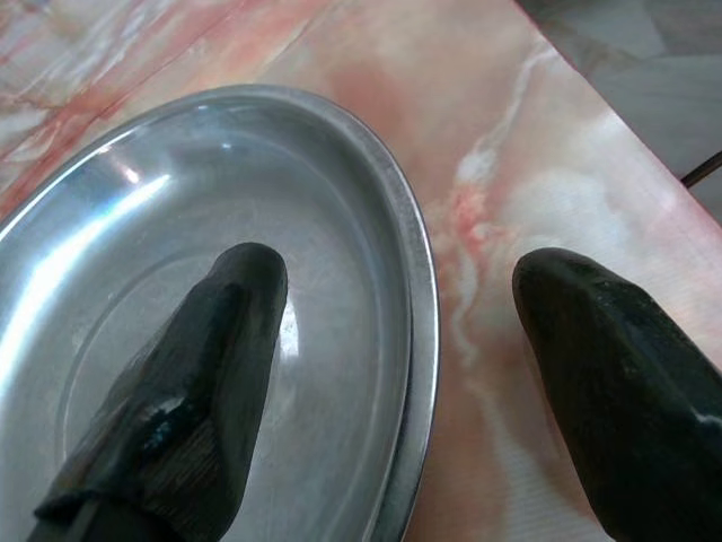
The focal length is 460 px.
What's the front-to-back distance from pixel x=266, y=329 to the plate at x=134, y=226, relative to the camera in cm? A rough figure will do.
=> 10 centimetres
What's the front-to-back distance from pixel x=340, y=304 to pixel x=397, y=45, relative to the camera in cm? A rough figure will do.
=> 5 centimetres
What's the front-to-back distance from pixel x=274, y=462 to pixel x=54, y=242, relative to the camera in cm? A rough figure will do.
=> 6 centimetres
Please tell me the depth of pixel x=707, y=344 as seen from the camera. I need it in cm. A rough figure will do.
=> 9 centimetres
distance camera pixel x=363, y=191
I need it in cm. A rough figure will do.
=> 13 centimetres
